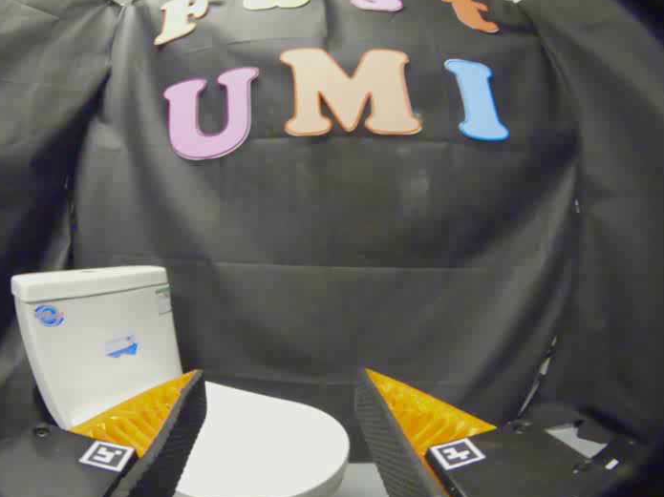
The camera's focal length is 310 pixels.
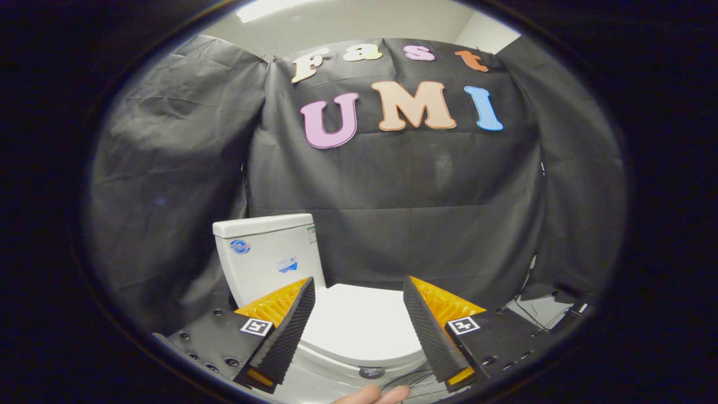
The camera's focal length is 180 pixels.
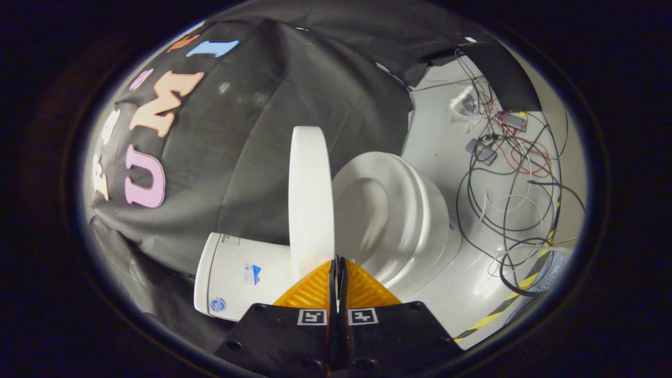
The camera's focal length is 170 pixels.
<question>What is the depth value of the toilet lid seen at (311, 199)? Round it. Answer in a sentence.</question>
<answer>The camera is separated from the toilet lid seen at (311, 199) by 0.15 m.</answer>
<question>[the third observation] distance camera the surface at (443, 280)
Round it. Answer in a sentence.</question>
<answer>The z-distance from the camera to the surface at (443, 280) is 0.44 m.</answer>
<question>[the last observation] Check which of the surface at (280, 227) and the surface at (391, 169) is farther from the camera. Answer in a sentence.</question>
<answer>Comparing the surface at (391, 169) and the surface at (280, 227), the more distant object is the surface at (280, 227).</answer>
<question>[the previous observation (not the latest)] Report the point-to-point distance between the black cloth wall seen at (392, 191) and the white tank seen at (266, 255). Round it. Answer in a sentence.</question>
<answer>The real-world distance between the black cloth wall seen at (392, 191) and the white tank seen at (266, 255) is approximately 0.54 m.</answer>
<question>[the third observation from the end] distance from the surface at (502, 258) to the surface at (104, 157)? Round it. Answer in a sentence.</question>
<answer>Going straight from the surface at (502, 258) to the surface at (104, 157) covers 1.20 m.</answer>
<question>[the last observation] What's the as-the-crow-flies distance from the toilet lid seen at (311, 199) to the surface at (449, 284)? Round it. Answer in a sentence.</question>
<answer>A straight line from the toilet lid seen at (311, 199) to the surface at (449, 284) would be 0.57 m long.</answer>
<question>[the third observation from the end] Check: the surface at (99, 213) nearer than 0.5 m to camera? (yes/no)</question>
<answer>no</answer>
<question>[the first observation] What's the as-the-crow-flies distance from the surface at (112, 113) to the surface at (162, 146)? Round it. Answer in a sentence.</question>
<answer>From the surface at (112, 113) to the surface at (162, 146) it is 0.26 m.</answer>
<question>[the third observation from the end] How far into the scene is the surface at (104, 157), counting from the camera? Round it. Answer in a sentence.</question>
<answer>The surface at (104, 157) appears at a camera distance of 0.72 m.</answer>
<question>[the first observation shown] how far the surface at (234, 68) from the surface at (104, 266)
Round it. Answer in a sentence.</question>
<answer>The distance separating the surface at (234, 68) and the surface at (104, 266) is roughly 0.75 m.</answer>
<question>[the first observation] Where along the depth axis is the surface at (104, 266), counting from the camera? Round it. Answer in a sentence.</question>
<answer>The distance from the camera to the surface at (104, 266) is 0.74 m.</answer>
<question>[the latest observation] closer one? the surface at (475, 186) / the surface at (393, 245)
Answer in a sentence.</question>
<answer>Checking the surface at (475, 186) against the surface at (393, 245), the one with less depth is the surface at (393, 245).</answer>
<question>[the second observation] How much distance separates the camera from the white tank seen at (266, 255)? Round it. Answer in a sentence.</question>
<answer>The z-distance from the camera to the white tank seen at (266, 255) is 0.46 m.</answer>
